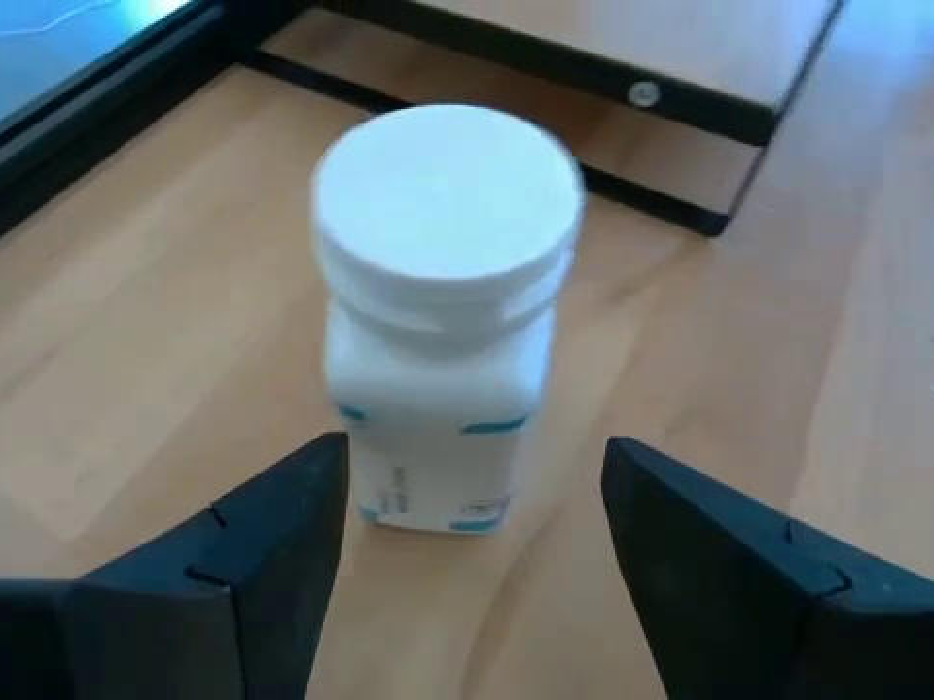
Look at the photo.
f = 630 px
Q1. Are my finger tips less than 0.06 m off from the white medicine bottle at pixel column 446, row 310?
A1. yes

